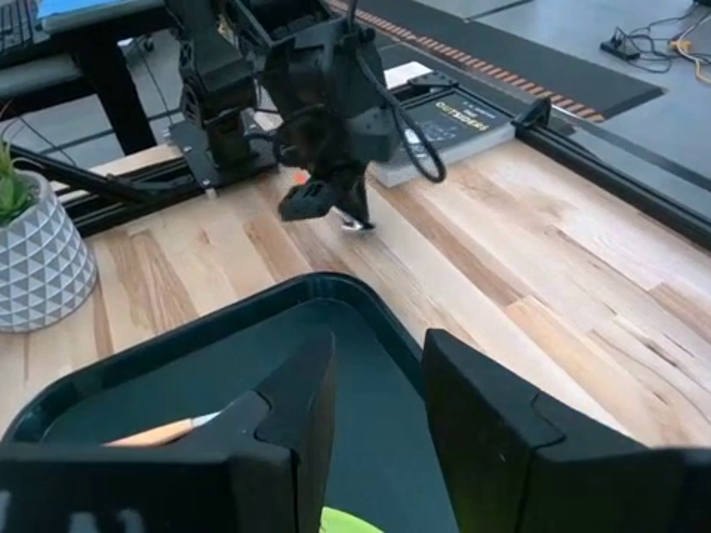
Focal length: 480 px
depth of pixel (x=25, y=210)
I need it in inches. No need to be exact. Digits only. 19
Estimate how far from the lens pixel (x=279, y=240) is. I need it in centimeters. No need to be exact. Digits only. 59
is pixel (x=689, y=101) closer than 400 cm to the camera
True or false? True
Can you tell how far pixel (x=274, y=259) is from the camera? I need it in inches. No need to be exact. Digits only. 22
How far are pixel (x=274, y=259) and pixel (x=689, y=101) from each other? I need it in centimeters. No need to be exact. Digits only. 290
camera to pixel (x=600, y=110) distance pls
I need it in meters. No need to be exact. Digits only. 2.61
